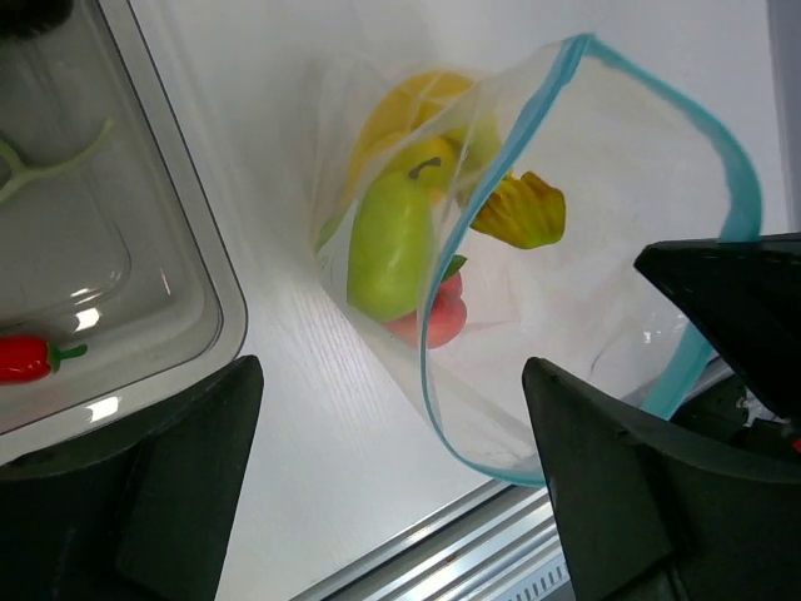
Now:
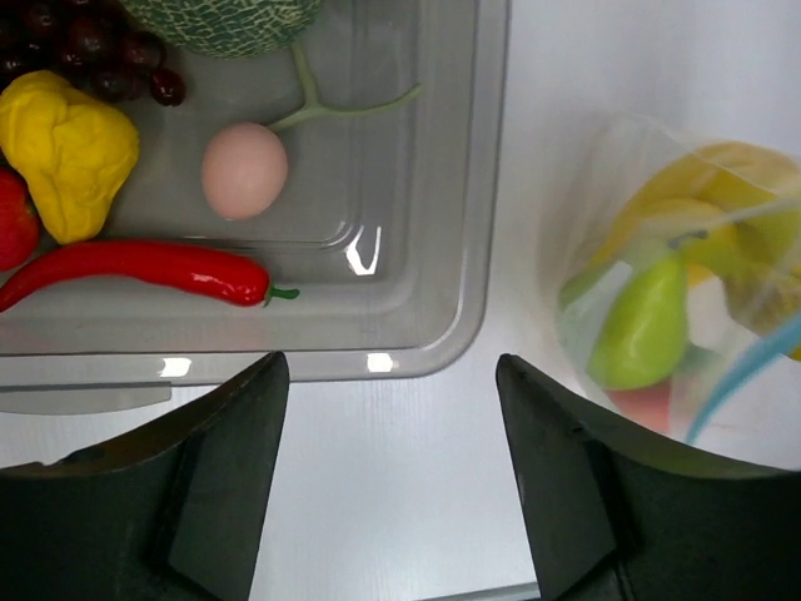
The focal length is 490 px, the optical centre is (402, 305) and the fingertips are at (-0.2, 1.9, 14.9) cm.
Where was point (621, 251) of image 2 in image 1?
[356, 189]
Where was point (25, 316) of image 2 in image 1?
out of view
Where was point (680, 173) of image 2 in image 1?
[392, 108]
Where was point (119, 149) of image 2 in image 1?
out of view
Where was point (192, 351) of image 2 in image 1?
out of view
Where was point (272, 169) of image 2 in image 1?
out of view
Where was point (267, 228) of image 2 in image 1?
[39, 297]
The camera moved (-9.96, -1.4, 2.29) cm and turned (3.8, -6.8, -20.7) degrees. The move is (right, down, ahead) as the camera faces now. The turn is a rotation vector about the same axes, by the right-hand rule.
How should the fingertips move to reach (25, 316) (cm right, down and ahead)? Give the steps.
In image 1: out of view, so can't triangulate
Depth ≈ 28.1 cm
Right of the camera ≈ -22.0 cm
Down from the camera ≈ 0.6 cm
Offset = (right, down, depth) − fingertips = (-22.0, 0.6, 28.1) − (-0.2, 1.9, 14.9) = (-21.8, -1.3, 13.2) cm
Between the fingers? no
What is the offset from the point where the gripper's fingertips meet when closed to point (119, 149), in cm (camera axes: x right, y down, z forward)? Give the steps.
In image 1: out of view, so can't triangulate
Depth ≈ 25.4 cm
Right of the camera ≈ -14.9 cm
Down from the camera ≈ -8.2 cm
Offset = (right, down, depth) − fingertips = (-14.9, -8.2, 25.4) − (-0.2, 1.9, 14.9) = (-14.7, -10.1, 10.5) cm
Between the fingers? no
